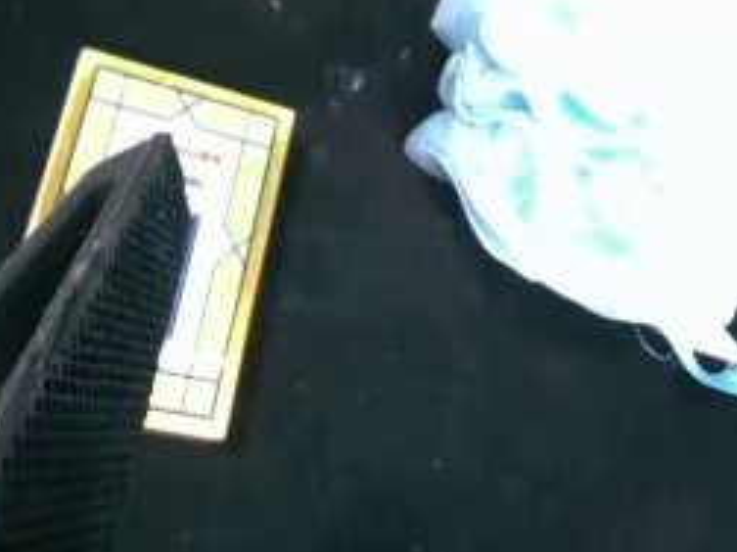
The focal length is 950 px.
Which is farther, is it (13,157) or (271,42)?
(271,42)

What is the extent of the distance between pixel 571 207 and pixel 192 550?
139mm

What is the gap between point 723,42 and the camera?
24.6cm

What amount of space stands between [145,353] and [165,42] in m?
0.20

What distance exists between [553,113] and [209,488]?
0.14m

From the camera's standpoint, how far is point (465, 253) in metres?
0.31

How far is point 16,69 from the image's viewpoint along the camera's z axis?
0.28 m

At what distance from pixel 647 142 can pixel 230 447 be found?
144 millimetres

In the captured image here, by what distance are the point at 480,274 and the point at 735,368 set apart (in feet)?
0.33

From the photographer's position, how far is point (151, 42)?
29.2 centimetres

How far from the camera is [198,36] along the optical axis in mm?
296

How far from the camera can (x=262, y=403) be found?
11.19 inches

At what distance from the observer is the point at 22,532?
0.08 meters

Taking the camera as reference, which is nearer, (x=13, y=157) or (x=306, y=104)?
(x=13, y=157)

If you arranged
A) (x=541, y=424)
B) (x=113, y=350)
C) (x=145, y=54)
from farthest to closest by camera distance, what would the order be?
(x=541, y=424) → (x=145, y=54) → (x=113, y=350)

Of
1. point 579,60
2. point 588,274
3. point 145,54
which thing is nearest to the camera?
point 579,60

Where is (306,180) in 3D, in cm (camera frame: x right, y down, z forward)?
(-1.9, -3.1, 30.1)

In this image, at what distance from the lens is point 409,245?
1.013 ft

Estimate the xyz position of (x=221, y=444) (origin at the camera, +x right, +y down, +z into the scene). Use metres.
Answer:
(-0.040, 0.047, 0.278)

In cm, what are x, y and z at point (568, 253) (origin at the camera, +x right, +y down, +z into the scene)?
(5.7, -0.6, 26.4)

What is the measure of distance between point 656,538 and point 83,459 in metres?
0.27

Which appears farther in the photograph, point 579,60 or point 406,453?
point 406,453

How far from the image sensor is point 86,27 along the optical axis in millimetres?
285
